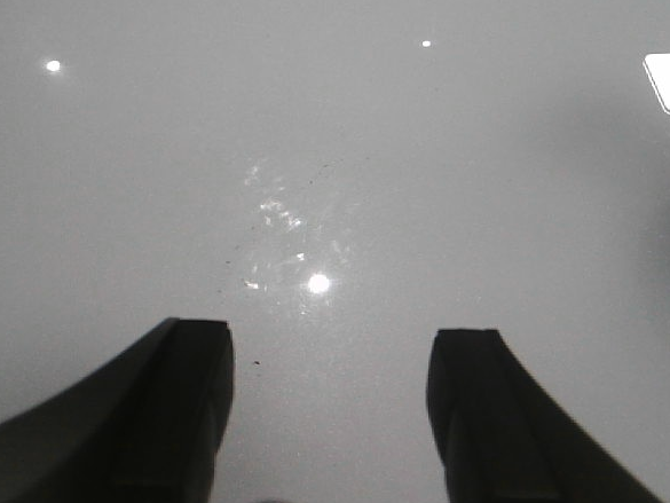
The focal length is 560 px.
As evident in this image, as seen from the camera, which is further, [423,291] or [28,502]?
[423,291]

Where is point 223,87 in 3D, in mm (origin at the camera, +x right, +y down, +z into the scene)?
(-89, -131, 446)

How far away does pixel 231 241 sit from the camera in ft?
1.189

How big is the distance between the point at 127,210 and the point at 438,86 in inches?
9.79

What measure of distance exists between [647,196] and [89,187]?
376 mm

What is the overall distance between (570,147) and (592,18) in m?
0.157

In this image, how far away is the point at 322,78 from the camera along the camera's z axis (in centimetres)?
44.7

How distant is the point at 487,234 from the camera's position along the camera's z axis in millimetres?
357

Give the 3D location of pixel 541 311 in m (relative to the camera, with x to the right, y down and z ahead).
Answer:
(0.119, 0.034, 0.326)

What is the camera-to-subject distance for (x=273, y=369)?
12.33 inches

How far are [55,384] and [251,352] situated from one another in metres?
0.108

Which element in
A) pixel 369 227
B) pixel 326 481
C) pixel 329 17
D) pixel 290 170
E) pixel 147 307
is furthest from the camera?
pixel 329 17

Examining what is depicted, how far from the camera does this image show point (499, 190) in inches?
14.79

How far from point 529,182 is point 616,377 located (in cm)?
13.7

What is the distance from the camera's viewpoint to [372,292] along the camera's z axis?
337 millimetres

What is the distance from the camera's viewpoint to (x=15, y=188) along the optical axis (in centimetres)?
39.7

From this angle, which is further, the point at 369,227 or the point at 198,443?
the point at 369,227

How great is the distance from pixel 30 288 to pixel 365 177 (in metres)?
0.225

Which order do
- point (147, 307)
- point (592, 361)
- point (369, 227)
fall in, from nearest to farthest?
point (592, 361) → point (147, 307) → point (369, 227)

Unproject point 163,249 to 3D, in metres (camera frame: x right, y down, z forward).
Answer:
(-0.110, -0.002, 0.362)

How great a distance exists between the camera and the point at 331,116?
42.3cm

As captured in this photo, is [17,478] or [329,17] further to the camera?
[329,17]

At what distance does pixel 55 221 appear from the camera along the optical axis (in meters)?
0.378
